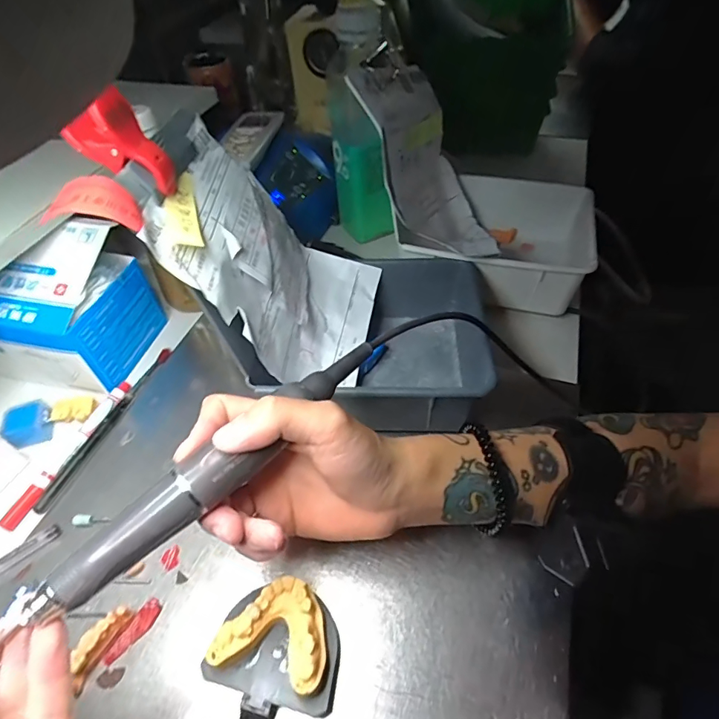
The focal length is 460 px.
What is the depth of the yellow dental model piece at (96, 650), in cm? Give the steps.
Endpoints: (133, 610), (74, 695)
True size ≈ 6.1 cm
Size in pixels = √((133 - 74)² + (695 - 610)²) = 103 px
Distance from the camera = focal length × true size / size in pixels = 460 × 6.1 / 103 = 27.2 cm
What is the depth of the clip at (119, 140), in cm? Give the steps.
Endpoints: (90, 105), (172, 194)
True size ≈ 6.8 cm
Size in pixels = √((172 - 90)² + (194 - 105)²) = 121 px
Distance from the camera = focal length × true size / size in pixels = 460 × 6.8 / 121 = 25.9 cm
